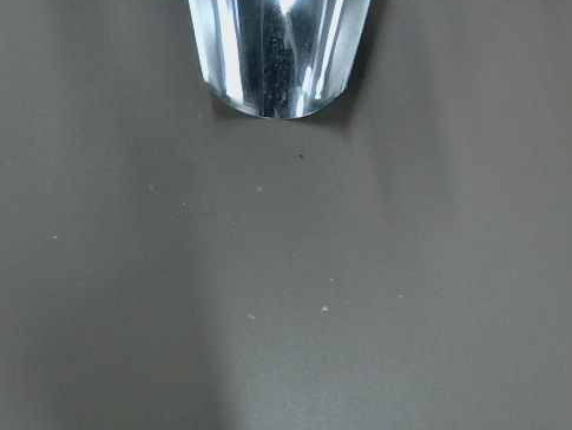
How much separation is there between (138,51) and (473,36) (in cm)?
17.3

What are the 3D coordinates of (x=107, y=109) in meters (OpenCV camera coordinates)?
(-0.091, -0.054, 0.282)

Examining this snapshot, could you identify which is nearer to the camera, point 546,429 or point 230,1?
point 230,1

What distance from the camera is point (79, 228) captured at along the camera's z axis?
0.284m

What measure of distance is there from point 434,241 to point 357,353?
71 millimetres

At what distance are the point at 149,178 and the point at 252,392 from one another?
0.123 metres

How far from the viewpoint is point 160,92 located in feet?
0.922

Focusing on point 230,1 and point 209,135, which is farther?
point 209,135

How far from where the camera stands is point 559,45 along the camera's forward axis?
27.9 cm

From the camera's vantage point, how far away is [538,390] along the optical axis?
0.285 meters

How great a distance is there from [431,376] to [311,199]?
11.2 centimetres

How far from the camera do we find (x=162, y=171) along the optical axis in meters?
0.283

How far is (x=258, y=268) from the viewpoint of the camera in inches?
11.18

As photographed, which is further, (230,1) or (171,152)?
(171,152)

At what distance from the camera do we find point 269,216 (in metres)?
0.283

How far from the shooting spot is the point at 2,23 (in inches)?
11.03

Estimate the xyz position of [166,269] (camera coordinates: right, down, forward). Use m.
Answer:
(-0.062, 0.028, 0.284)

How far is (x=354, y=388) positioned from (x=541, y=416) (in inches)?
3.98

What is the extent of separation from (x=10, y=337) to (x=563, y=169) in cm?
30.0

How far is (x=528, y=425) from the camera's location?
0.938ft

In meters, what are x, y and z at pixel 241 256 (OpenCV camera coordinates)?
(-0.023, 0.022, 0.284)
